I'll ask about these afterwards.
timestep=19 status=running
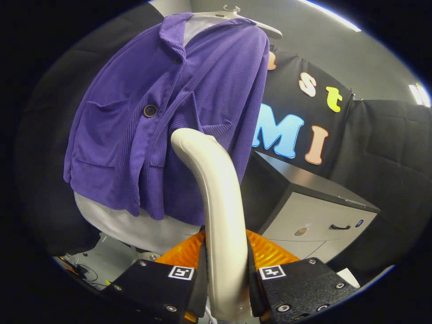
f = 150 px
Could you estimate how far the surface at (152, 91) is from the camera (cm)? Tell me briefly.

It's roughly 19.1cm from the lens.

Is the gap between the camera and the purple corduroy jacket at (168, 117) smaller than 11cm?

No

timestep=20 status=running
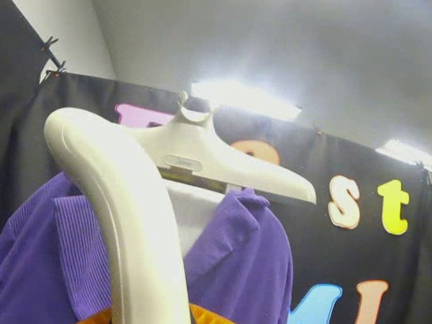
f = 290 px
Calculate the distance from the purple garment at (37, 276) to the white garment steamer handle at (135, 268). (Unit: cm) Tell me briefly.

Just about 20.3cm.

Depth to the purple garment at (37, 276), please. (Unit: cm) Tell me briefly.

22.2cm or so.

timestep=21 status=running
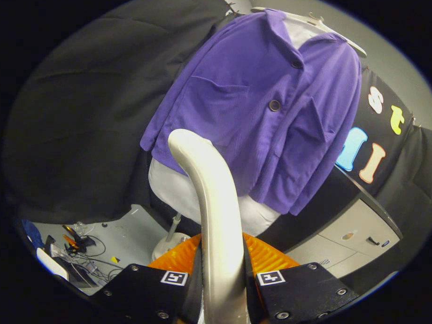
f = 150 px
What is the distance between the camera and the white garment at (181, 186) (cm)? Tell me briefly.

31.1cm or so.

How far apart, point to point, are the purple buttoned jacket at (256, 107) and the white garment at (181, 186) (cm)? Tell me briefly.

Roughly 22.8cm in a straight line.

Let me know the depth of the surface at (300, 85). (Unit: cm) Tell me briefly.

Maybe 20.8cm.

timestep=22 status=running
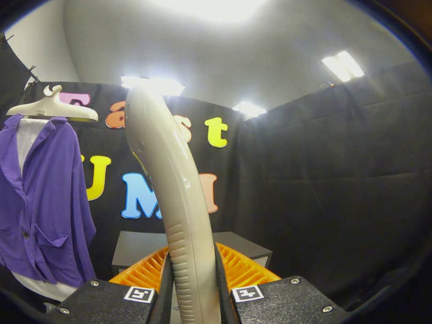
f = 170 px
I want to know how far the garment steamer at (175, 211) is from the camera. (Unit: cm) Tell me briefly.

Looks like 10.5cm.

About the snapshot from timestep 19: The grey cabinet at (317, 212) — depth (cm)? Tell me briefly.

25.1cm from the camera.

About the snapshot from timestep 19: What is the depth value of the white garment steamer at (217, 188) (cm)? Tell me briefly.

The white garment steamer at (217, 188) sits about 11.4cm away.

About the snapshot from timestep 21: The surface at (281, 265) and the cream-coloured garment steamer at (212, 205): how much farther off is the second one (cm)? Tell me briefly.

The gap is 4.0cm.

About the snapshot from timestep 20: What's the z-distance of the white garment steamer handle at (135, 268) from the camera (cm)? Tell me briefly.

Maybe 10.0cm.

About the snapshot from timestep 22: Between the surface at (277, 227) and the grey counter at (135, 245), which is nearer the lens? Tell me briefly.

That would be the grey counter at (135, 245).

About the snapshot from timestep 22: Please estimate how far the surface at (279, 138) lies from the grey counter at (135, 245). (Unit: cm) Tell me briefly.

Looks like 102.6cm.

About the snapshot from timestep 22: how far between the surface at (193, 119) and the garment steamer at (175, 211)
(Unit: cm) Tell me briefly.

That's roughly 122.2cm.

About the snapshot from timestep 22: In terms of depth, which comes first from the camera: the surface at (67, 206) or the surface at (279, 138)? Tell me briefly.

That's the surface at (67, 206).

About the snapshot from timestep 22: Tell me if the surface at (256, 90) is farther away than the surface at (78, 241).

Yes

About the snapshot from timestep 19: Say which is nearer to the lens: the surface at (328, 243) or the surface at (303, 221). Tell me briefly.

Closer: the surface at (303, 221)

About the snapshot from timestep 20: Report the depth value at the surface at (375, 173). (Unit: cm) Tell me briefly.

The surface at (375, 173) sits about 117.3cm away.

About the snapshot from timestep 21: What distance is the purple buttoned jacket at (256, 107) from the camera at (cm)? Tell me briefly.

23.7cm or so.

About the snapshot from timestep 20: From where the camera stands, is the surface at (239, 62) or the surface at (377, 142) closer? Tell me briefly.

The surface at (239, 62) is closer.

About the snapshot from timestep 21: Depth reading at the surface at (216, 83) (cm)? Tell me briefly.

25.6cm or so.

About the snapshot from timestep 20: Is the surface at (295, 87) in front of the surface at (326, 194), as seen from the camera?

No

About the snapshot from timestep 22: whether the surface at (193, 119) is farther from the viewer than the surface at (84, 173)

Yes

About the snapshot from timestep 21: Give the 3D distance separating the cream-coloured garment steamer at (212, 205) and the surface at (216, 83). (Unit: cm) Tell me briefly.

Around 25.3cm.

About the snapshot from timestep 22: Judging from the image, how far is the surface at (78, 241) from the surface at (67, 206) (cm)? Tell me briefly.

Close to 11.5cm.

